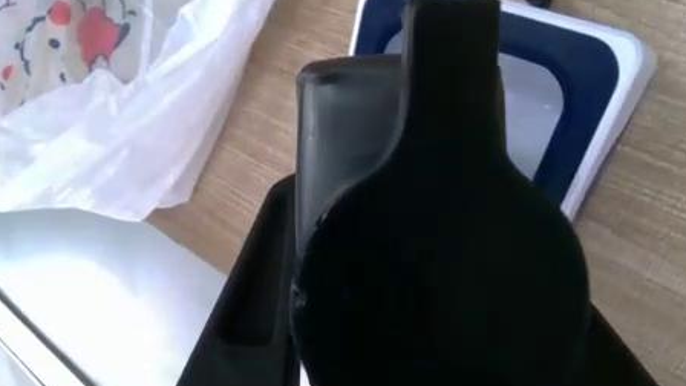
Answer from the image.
quick q: the surface at x=209, y=239 farther from cam than the surface at x=26, y=359?
1. Yes 2. No
Answer:
2
What distance separates the surface at x=585, y=89 from the camera?
1. 89 mm 2. 145 mm 3. 55 mm 4. 235 mm
Answer:
2
Is the surface at x=138, y=153 nearer the camera than the surface at x=190, y=233, or is it the reverse?
1. the surface at x=190, y=233 2. the surface at x=138, y=153
Answer:
2
Work out how far the surface at x=89, y=17 is from the camera's viewpoint.
1. 122 mm 2. 249 mm 3. 356 mm 4. 174 mm
Answer:
3
The surface at x=106, y=11 — depth?
1. 3532 mm 2. 348 mm 3. 1631 mm 4. 753 mm
Answer:
2
